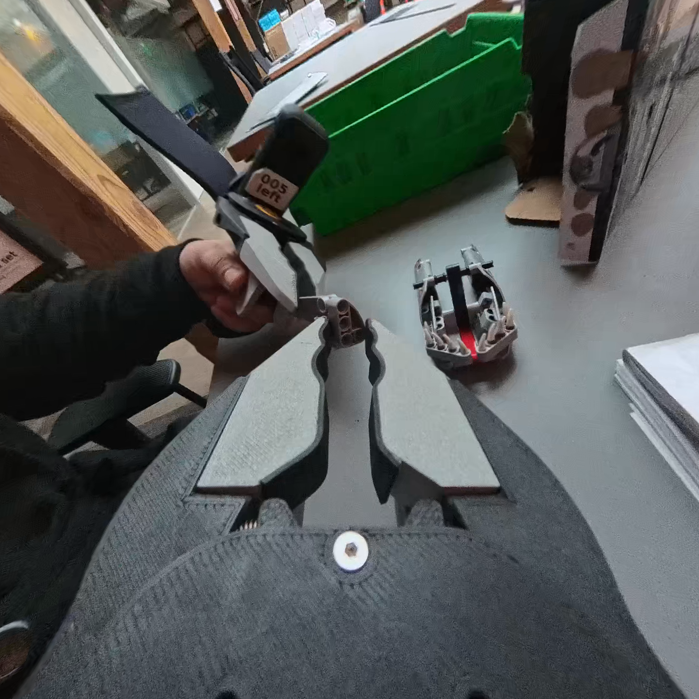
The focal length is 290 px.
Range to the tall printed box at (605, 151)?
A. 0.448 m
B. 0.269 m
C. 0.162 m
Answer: C.
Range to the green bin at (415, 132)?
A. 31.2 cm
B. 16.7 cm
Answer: A.
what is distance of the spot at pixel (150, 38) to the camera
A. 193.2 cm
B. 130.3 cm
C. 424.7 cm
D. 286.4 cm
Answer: C.
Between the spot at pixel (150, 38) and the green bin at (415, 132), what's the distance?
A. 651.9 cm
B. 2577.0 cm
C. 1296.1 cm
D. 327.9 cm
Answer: A.
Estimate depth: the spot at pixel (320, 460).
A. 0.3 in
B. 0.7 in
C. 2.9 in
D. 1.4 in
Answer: C.
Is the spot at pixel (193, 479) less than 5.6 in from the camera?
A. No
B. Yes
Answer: B.
